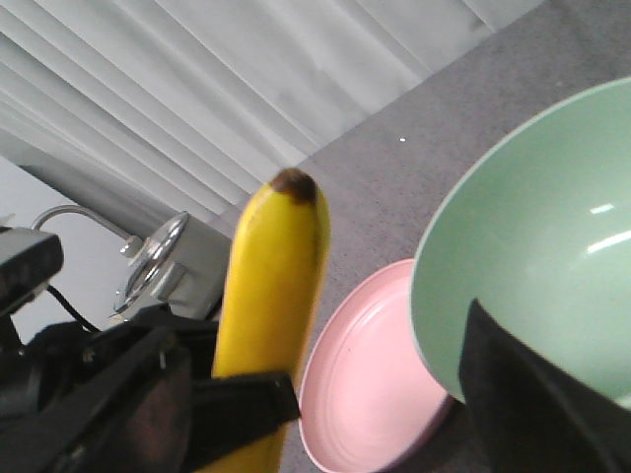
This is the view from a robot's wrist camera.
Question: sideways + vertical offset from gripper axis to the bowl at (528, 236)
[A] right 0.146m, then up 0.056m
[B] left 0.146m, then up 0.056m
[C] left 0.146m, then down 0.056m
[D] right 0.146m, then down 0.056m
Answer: [D] right 0.146m, then down 0.056m

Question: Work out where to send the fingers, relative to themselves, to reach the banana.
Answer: left 0.015m, then up 0.002m, then forward 0.059m

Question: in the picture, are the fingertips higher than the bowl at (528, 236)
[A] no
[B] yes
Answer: [A] no

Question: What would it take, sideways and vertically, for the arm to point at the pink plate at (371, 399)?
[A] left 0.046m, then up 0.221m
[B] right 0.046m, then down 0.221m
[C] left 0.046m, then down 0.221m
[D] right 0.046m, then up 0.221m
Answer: [B] right 0.046m, then down 0.221m

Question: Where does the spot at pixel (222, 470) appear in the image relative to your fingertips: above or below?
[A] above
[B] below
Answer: [B] below

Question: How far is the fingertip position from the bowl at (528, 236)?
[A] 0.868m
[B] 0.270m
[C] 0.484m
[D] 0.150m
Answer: [B] 0.270m

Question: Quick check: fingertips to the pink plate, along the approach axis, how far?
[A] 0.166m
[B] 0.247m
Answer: [B] 0.247m

